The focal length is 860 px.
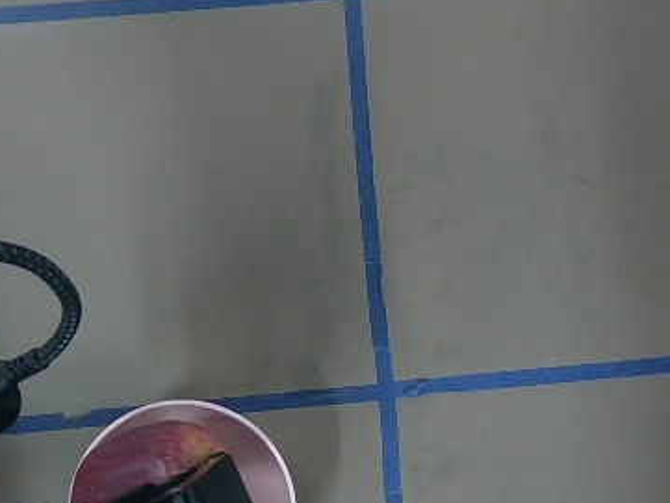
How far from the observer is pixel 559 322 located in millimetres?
516

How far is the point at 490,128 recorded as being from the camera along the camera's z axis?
523mm

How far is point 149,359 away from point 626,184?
30.4 centimetres

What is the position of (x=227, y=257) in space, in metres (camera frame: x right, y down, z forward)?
(-0.064, 0.003, 0.512)

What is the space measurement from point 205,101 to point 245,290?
4.52 inches

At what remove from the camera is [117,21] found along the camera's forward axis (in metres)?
0.519

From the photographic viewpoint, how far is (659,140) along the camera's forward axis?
1.727ft

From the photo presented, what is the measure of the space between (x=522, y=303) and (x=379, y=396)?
102 mm

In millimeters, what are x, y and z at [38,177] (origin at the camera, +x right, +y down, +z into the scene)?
(-175, -43, 511)

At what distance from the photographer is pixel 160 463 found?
0.471 m

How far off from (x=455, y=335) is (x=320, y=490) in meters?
0.123

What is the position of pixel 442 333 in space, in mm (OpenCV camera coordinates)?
(64, 49, 513)

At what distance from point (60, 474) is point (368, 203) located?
24.2 cm

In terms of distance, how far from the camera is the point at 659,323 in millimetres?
518

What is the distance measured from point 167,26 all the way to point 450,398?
0.908 ft

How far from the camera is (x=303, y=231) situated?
515mm

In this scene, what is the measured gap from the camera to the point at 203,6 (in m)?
0.522

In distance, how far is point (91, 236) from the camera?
0.509m
